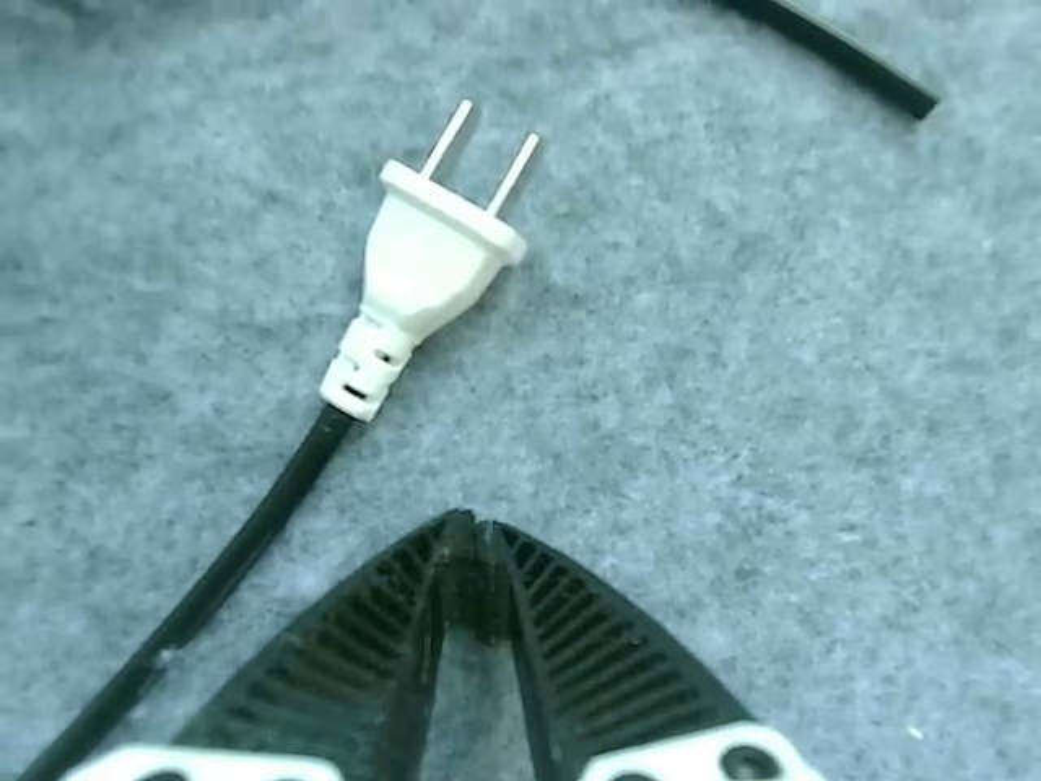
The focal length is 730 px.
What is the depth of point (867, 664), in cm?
12.3
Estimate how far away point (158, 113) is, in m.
0.125
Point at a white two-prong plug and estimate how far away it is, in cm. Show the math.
Pixel: (439, 248)
Edge pixels: (367, 247), (490, 282)
Apparent size = sqrt((490 - 367)^2 + (282 - 247)^2) = 128 px
Physical size: about 2.0 cm
Depth = focal length * physical size / apparent size = 730 * 2.0 / 128 = 11.4 cm
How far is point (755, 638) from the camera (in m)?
0.123
